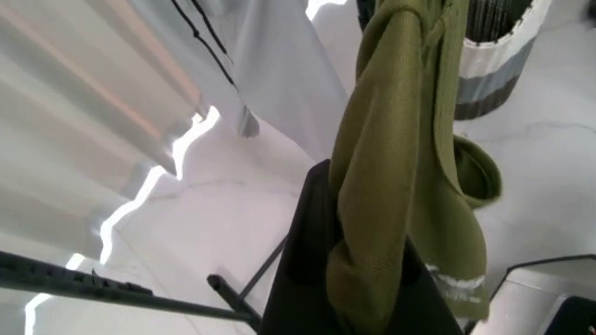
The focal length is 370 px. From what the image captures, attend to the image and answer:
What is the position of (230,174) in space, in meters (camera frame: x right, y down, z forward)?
(-0.246, 0.027, 1.351)

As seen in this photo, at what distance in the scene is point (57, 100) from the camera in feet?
3.433

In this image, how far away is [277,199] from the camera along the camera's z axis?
1238mm

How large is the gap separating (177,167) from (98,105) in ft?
1.247

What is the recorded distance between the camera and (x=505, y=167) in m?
1.039

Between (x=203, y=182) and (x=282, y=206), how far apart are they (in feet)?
1.146

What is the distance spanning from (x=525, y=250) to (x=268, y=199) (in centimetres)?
77.5

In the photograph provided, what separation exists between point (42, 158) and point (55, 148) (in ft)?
0.150

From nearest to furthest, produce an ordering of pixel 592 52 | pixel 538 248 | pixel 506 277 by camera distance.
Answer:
pixel 506 277
pixel 538 248
pixel 592 52

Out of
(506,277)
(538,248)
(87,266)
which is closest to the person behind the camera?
(506,277)

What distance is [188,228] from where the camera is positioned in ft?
4.274

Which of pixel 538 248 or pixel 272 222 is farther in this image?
pixel 272 222

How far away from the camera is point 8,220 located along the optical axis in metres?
1.087

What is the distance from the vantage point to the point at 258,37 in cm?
48.3

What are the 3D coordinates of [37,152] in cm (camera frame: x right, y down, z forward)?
(-75.6, -4.1, 107.6)

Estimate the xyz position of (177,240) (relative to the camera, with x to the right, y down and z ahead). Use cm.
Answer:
(-42.4, 26.0, 129.4)

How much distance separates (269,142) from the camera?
1.358 m

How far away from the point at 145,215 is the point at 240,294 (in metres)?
0.531

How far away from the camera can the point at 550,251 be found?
910 millimetres

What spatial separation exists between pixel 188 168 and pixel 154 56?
1.432 ft

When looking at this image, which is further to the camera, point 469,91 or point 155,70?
point 155,70

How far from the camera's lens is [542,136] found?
3.440 feet

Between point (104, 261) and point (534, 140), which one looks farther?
point (104, 261)
